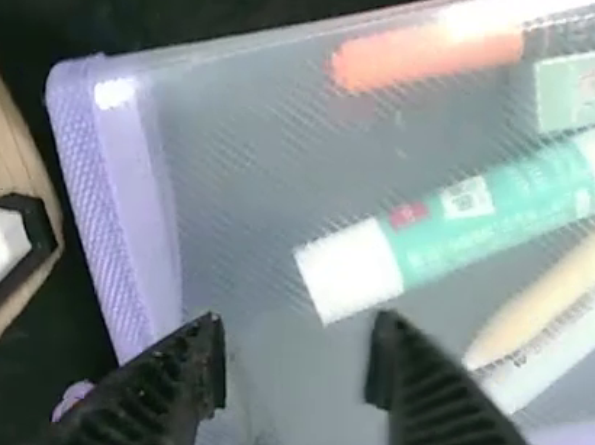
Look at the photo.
From the lens, the pouch near <240, 158> is about 6.5 inches away.
Measured from the camera, the orange marker near <427, 57> is 6.4 inches away.
The glue stick near <469, 216> sits 6.7 inches from the camera.
The range from the camera to point <92, 312> is 6.9 inches.
Seen from the camera, point <141, 305> lies at a depth of 5.9 inches.
